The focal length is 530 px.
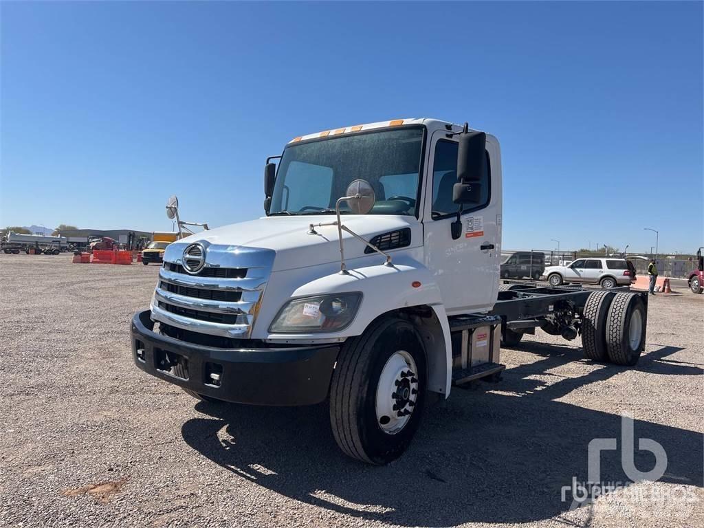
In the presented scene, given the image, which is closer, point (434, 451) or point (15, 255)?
point (434, 451)

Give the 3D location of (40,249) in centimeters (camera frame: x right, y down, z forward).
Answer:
(-3291, -149, 5631)

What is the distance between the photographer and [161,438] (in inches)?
171

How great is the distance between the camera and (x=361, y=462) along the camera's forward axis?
3.87 meters

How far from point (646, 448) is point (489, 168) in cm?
288

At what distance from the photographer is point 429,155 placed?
459 centimetres

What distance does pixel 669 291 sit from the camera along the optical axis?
2623 centimetres

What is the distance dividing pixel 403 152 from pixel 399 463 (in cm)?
255

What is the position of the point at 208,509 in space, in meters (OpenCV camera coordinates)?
(-0.86, 1.47, 3.20)

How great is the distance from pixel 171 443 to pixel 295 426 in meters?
1.05

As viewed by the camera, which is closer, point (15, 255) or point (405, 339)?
point (405, 339)

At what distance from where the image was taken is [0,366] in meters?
6.49

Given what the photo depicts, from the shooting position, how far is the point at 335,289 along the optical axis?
3535 millimetres

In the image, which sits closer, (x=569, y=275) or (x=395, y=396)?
(x=395, y=396)

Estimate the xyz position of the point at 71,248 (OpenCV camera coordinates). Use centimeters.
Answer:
(-3522, -194, 6675)

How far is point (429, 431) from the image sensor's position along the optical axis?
15.4 feet

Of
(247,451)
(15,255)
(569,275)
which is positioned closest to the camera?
(247,451)

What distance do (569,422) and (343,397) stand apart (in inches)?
107

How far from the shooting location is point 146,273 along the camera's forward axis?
85.3 feet

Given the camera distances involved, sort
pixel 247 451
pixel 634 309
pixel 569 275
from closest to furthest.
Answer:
pixel 247 451, pixel 634 309, pixel 569 275

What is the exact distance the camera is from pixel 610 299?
8.25m

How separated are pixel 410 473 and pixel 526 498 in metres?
0.80

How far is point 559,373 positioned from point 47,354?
701cm
